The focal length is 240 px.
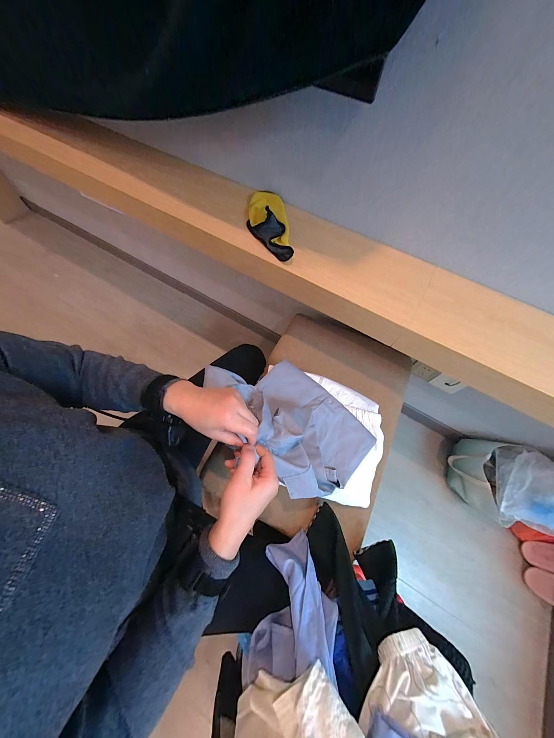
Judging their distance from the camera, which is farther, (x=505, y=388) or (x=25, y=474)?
(x=505, y=388)

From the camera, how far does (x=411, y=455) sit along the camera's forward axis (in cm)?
100.2

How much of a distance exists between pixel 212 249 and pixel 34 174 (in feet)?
3.923

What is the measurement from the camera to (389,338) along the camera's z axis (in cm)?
54.3

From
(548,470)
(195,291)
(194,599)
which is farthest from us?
(195,291)

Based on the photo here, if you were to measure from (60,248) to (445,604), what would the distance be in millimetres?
2233

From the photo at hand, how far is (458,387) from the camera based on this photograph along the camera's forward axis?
0.783m

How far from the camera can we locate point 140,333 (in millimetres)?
1179

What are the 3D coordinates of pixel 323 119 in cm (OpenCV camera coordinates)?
(8.5, -45.2, 43.5)

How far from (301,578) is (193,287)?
116.8cm

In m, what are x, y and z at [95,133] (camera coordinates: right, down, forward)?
(-0.479, -0.623, 0.635)

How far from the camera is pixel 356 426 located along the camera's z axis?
0.536 m

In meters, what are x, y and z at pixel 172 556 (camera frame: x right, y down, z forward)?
(-0.133, 0.240, 0.307)

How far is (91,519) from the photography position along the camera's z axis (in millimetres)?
207

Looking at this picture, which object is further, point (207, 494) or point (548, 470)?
point (548, 470)

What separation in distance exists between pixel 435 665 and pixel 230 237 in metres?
0.862

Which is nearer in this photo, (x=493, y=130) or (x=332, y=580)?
(x=493, y=130)

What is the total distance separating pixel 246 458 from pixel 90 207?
4.818ft

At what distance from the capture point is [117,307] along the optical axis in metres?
1.204

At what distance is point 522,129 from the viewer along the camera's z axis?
352 mm

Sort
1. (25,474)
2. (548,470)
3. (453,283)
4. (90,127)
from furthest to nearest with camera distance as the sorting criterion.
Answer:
(548,470)
(90,127)
(453,283)
(25,474)

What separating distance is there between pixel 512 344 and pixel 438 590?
878 millimetres

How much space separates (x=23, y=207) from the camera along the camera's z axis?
1.193 metres
